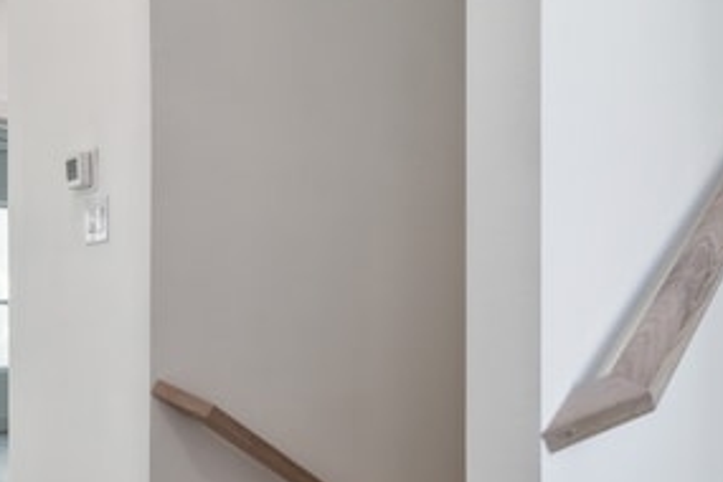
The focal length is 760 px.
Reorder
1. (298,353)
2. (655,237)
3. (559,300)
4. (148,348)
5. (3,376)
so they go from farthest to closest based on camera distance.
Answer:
1. (3,376)
2. (298,353)
3. (148,348)
4. (655,237)
5. (559,300)

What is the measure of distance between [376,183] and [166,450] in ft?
3.43

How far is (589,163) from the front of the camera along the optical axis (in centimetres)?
107

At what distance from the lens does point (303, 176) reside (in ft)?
7.01

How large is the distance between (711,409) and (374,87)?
146 centimetres

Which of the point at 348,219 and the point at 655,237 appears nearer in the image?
the point at 655,237

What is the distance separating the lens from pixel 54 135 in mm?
2153

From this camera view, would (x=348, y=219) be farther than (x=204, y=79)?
Yes

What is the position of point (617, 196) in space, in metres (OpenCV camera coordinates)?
(0.39, -0.06, 1.14)

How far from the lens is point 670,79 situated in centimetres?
130

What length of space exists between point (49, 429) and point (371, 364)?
3.06 feet

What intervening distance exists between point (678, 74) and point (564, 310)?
574 mm

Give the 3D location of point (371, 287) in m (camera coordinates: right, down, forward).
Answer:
(0.03, 0.15, 2.33)

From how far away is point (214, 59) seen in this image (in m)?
1.93

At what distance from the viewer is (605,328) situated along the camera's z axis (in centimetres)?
109

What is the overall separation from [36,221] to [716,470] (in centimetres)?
186

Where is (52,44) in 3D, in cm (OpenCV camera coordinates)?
(-85, -53, 219)

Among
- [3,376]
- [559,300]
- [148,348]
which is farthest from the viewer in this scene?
[3,376]

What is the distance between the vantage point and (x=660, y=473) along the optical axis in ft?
3.85

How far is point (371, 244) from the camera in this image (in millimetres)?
2340

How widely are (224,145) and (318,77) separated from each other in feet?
1.41

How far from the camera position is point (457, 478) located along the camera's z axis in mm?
2508
